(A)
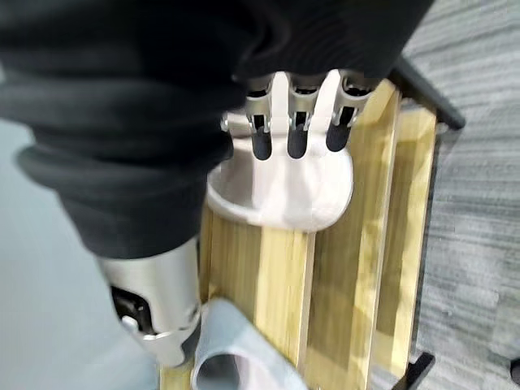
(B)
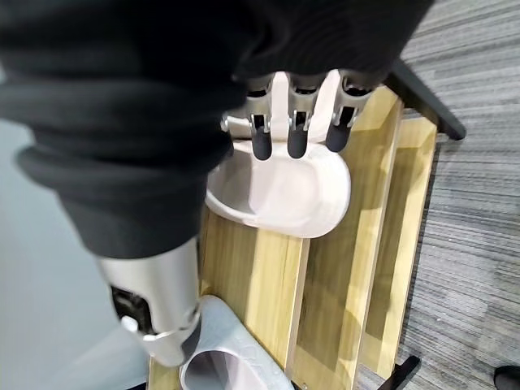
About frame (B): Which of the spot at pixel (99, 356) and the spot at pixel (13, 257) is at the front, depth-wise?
spot at pixel (13, 257)

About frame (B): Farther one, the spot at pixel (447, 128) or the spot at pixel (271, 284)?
spot at pixel (447, 128)

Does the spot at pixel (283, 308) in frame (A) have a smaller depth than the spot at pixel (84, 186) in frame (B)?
no

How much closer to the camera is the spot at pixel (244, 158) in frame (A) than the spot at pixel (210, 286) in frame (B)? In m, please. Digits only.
0.111

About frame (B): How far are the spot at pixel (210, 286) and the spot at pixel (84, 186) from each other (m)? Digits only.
0.398

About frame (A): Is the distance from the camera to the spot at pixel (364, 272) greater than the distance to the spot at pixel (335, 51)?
yes

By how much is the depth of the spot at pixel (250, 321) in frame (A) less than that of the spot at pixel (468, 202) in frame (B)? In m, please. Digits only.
0.170

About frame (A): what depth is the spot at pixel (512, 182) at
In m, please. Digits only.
0.468

